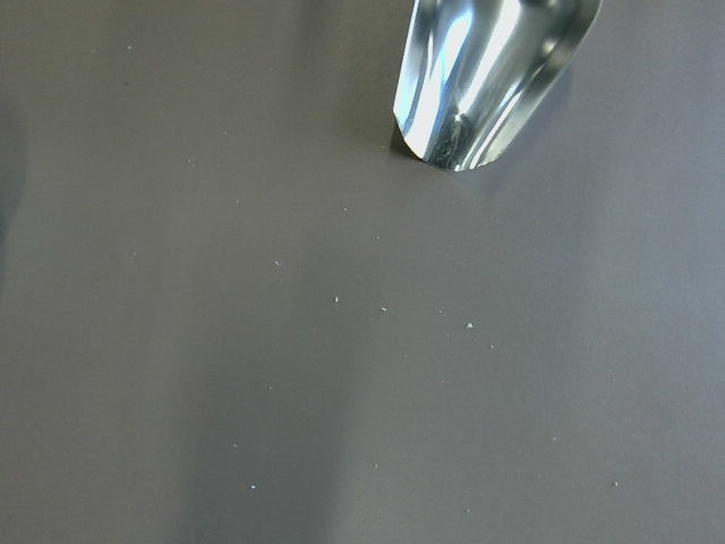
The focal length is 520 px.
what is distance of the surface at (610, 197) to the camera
Approximately 12.3 inches.
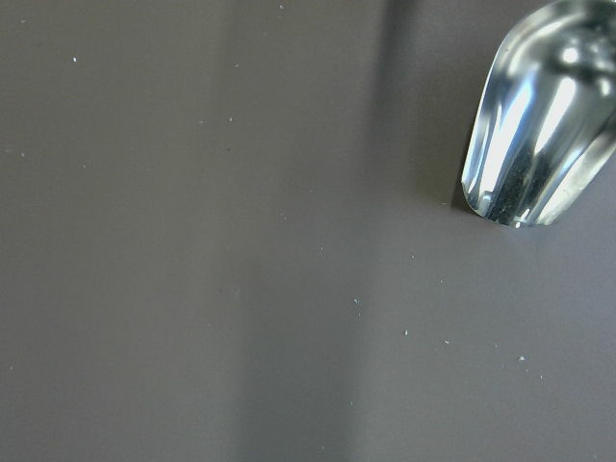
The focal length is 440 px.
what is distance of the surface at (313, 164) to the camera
Approximately 13.2 inches.
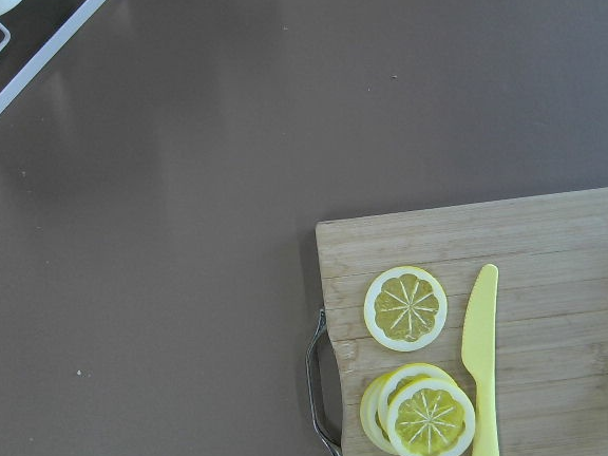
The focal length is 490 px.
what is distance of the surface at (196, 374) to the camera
Approximately 14.2 inches.
